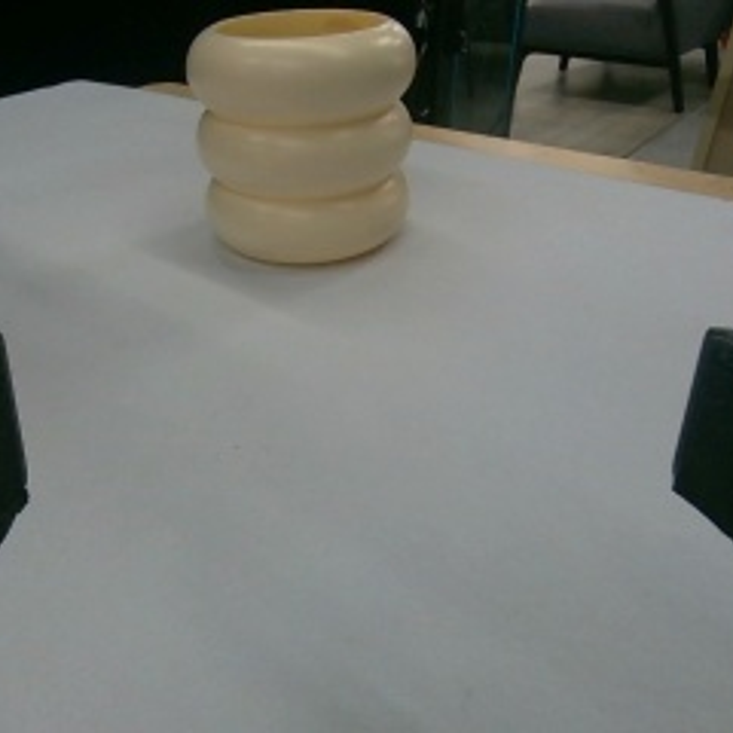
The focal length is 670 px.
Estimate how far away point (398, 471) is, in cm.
20.3
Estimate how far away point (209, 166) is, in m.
0.310
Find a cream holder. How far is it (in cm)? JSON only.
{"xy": [300, 74], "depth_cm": 26.4}
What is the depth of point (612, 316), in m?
0.269
